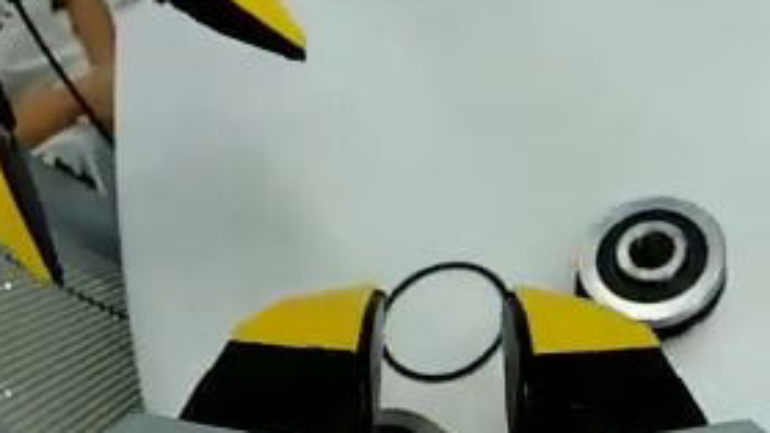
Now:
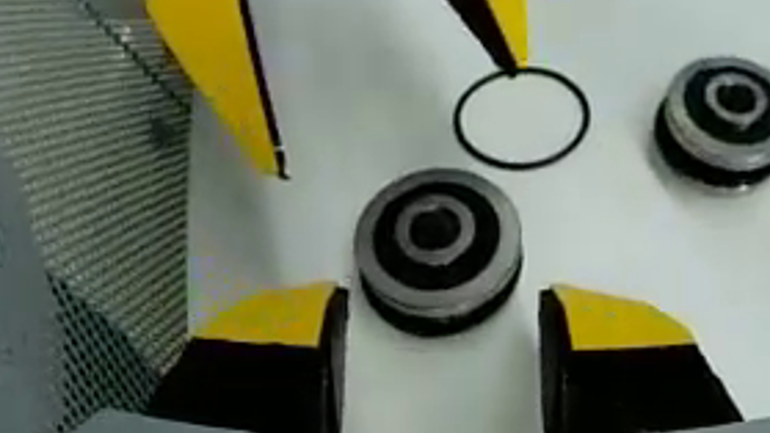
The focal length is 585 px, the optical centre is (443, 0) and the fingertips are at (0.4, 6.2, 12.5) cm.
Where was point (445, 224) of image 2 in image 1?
out of view
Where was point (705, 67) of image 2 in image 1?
[615, 221]
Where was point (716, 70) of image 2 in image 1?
[626, 221]
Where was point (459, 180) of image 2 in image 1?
[397, 423]
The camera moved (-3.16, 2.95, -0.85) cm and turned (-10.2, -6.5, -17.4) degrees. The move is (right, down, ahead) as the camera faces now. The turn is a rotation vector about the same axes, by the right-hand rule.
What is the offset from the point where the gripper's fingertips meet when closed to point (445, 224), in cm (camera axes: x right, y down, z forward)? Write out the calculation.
In image 1: out of view, so can't triangulate
Depth by eye ~ 13.6 cm
Right of the camera ~ 0.1 cm
Down from the camera ~ 5.5 cm
From the fingertips = (right, down, depth) - fingertips = (0.1, 5.5, 13.6) - (0.4, 6.2, 12.5) = (-0.3, -0.7, 1.1) cm
Between the fingers? maybe
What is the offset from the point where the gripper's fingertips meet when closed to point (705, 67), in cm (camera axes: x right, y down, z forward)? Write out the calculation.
In image 1: (615, 221)
Lens distortion: too large to triangulate
Depth by eye ~ 16.7 cm
Right of the camera ~ 8.1 cm
Down from the camera ~ 2.1 cm
From the fingertips = (right, down, depth) - fingertips = (8.1, 2.1, 16.7) - (0.4, 6.2, 12.5) = (7.7, -4.1, 4.2) cm
Between the fingers? no
